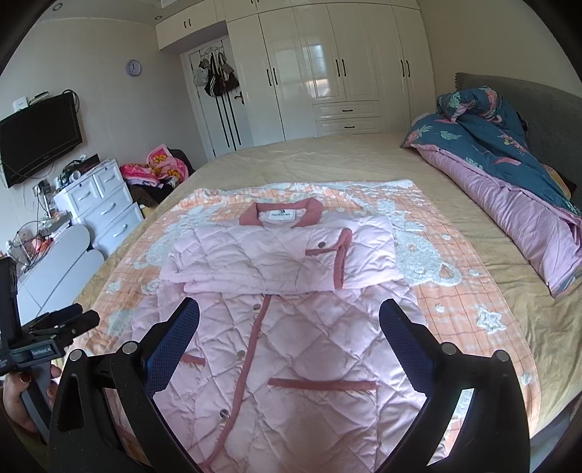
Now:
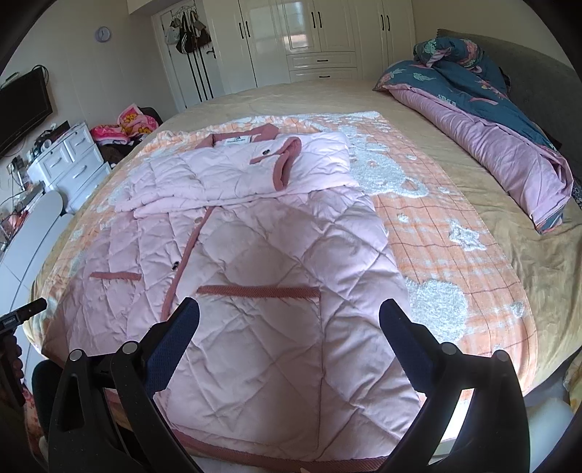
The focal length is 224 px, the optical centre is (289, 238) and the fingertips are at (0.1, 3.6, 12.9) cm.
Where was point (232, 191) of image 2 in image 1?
[293, 285]
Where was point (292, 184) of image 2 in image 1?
[347, 280]
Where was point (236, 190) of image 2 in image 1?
[296, 285]
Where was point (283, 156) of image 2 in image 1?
[340, 253]
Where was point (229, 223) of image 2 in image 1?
[291, 317]
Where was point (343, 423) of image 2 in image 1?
out of view
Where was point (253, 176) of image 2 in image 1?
[313, 273]
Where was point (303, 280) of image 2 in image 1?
[362, 375]
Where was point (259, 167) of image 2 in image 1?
[317, 263]
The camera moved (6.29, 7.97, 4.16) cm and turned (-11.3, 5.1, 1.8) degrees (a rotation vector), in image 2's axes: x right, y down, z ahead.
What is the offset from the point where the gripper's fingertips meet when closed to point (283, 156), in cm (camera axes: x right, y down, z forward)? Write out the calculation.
In image 1: (340, 253)
Lens distortion: too large to triangulate
Depth by eye ≈ 34.1 cm
Right of the camera ≈ -1.0 cm
Down from the camera ≈ -13.1 cm
From the fingertips = (right, down, depth) - fingertips = (-1.0, -13.1, 34.1) - (0.1, 3.6, 12.9) = (-1.1, -16.7, 21.2) cm
Between the fingers? no
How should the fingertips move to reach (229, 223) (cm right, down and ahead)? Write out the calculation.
In image 1: (291, 317)
Lens distortion: too large to triangulate
Depth by eye ≈ 32.4 cm
Right of the camera ≈ -8.9 cm
Down from the camera ≈ -2.2 cm
From the fingertips = (right, down, depth) - fingertips = (-8.9, -2.2, 32.4) - (0.1, 3.6, 12.9) = (-9.0, -5.8, 19.5) cm
Between the fingers? no
